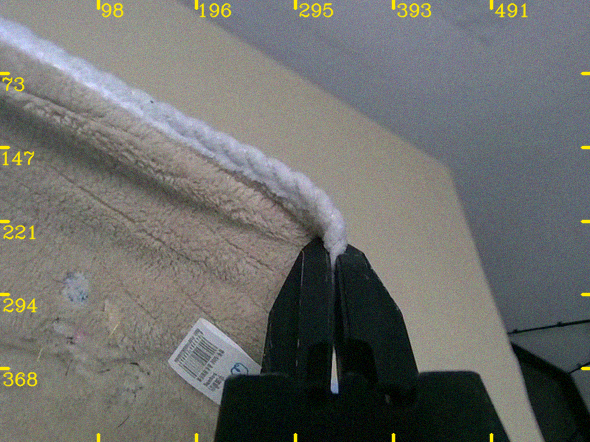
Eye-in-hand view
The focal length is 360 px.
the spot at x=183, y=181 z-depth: 13.4 cm
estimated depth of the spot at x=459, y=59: 105.4 cm
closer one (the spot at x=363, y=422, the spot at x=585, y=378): the spot at x=363, y=422
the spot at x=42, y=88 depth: 13.4 cm
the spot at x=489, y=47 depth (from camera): 101.5 cm
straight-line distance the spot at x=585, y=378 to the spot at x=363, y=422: 259.2 cm
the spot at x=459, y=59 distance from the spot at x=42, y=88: 117.4 cm
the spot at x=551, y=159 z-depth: 119.7 cm
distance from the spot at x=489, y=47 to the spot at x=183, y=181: 117.2 cm
